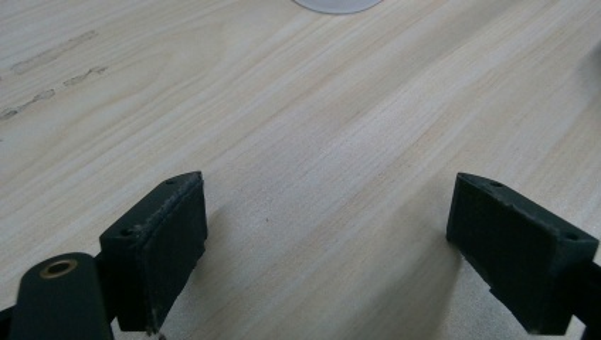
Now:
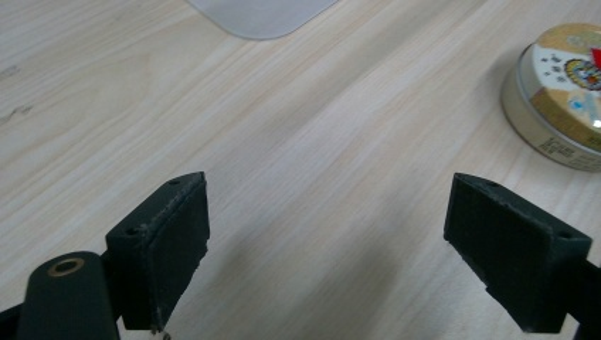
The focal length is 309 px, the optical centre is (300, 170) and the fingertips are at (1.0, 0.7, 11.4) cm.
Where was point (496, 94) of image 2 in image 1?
out of view
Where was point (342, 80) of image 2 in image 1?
[424, 56]
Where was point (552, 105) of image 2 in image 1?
out of view
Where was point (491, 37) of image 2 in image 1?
[592, 17]
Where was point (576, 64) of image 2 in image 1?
out of view
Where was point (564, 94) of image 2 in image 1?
out of view
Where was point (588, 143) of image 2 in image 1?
out of view
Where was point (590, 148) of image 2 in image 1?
out of view
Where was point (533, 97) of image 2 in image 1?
out of view
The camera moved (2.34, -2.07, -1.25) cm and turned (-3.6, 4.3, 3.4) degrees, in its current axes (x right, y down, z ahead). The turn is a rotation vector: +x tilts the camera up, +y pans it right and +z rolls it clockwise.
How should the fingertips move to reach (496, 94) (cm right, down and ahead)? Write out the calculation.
In image 1: out of view, so can't triangulate
Depth: about 15.9 cm
Right of the camera = (x - centre x) * depth / focal length = (496 - 300) * 15.9 / 309 = 10.1 cm
Down from the camera = (y - centre y) * depth / focal length = (94 - 170) * 15.9 / 309 = -3.9 cm
Offset = (right, down, depth) - fingertips = (10.1, -3.9, 15.9) - (1.0, 0.7, 11.4) = (9.1, -4.6, 4.5) cm
Between the fingers? no
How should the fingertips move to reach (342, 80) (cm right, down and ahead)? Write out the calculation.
In image 1: (424, 56)
Lens distortion: small
With the camera's turn undone = (424, 56) rotated by (3.6, -4.3, -3.4) degrees = (393, 30)
Shift in x = 393 - 342 = 51 px
Pixels from centre = 393 - 300 = 93 px
Depth = (focal length * move right - pixels from centre * move ahead) / shift = (309 * 2.34 - 93 * (-1.25)) / 51 = (723.06 - (-116.25)) / 51 = 839.31 / 51 = 16.5 cm
Right of the camera = (x - centre x) * depth / focal length = (342 - 300) * 16.5 / 309 = 2.2 cm
Down from the camera = (y - centre y) * depth / focal length = (80 - 170) * 16.5 / 309 = -4.8 cm
Offset = (right, down, depth) - fingertips = (2.2, -4.8, 16.5) - (1.0, 0.7, 11.4) = (1.2, -5.5, 5.1) cm
Between the fingers? no
